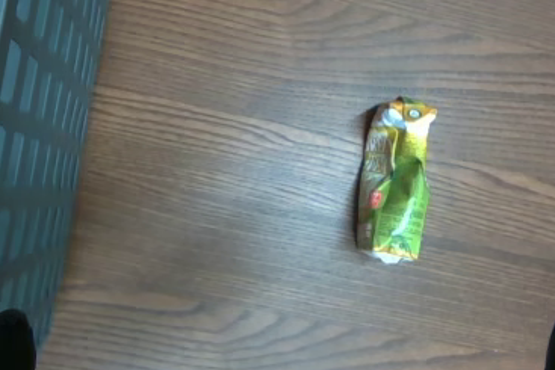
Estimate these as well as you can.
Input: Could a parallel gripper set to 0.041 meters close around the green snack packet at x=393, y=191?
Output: no
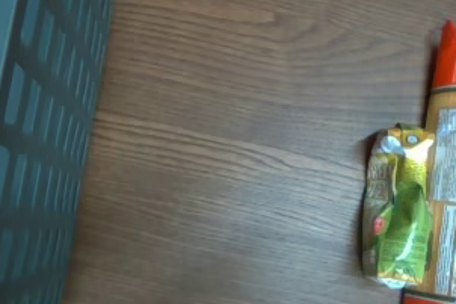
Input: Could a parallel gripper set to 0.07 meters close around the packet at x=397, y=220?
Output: yes
